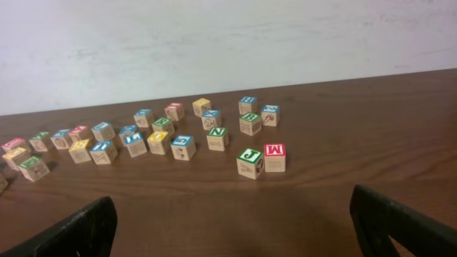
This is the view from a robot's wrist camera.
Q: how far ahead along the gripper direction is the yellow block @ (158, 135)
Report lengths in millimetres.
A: 297 mm
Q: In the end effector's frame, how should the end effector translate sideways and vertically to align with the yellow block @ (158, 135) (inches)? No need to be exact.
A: Left 5 in / down 5 in
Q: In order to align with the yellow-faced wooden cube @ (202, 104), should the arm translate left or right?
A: Left
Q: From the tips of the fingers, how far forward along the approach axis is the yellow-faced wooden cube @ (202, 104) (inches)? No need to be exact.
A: 16 in
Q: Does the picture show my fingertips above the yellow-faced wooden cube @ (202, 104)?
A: No
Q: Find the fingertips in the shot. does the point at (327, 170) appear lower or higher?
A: Higher
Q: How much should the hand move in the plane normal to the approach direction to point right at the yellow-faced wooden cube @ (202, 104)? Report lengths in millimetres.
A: Left 54 mm / down 93 mm
